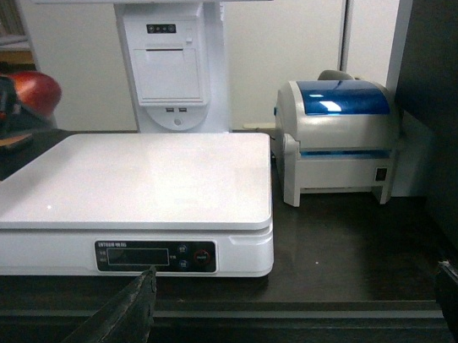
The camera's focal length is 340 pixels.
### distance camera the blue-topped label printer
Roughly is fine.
Approximately 50 cm.

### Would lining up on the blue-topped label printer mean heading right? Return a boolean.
True

